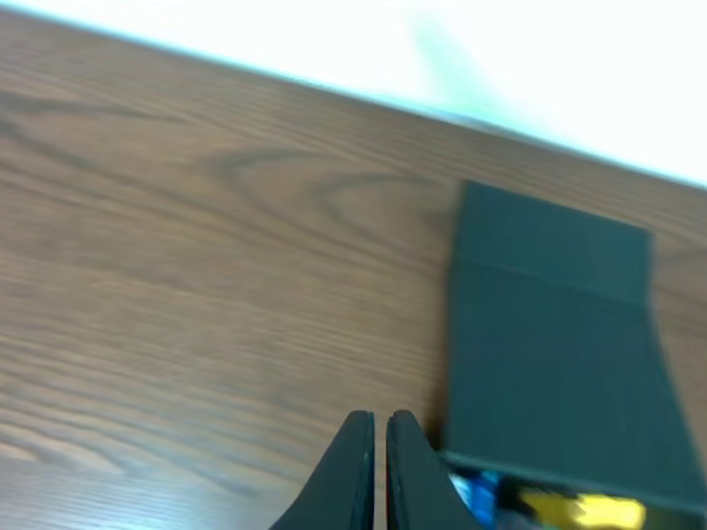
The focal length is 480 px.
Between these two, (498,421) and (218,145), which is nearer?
(498,421)

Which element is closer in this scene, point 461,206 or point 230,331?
point 230,331

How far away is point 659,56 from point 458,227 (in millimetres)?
206

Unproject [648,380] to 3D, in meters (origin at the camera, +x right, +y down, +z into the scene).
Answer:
(0.238, 0.093, 0.371)

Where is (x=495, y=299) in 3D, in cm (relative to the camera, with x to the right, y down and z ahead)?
(12.6, 3.1, 41.7)

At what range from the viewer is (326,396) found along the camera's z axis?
1.269 ft

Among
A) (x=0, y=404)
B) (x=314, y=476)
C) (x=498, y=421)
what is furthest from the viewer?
(x=0, y=404)

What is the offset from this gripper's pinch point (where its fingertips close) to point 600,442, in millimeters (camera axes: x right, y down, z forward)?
(171, 92, 233)

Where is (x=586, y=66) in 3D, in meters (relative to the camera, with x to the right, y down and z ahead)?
(0.190, -0.162, 0.378)

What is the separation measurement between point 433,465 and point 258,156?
396 millimetres

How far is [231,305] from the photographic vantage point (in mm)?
397

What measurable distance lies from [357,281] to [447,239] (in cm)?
9.3

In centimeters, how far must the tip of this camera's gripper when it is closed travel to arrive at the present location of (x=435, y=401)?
31.8

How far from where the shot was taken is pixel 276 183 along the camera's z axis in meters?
0.428

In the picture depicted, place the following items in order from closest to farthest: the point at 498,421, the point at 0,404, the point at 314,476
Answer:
the point at 314,476 → the point at 498,421 → the point at 0,404

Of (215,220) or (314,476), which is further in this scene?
(215,220)

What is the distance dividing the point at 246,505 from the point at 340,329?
0.493 ft

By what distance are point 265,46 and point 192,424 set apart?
0.327 metres

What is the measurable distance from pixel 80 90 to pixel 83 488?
0.326 metres

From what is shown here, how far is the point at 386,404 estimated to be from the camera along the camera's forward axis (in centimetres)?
39.1

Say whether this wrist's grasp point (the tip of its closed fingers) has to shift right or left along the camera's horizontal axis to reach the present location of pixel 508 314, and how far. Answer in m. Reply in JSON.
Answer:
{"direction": "right", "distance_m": 0.131}

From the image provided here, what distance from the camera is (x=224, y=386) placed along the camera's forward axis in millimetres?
380

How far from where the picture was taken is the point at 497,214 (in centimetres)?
44.6

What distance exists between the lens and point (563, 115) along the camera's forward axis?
43.7 centimetres

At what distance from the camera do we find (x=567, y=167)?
1.546 ft

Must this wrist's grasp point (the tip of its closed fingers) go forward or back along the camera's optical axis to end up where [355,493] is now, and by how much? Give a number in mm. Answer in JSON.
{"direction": "back", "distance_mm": 33}

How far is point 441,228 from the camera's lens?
0.436 metres
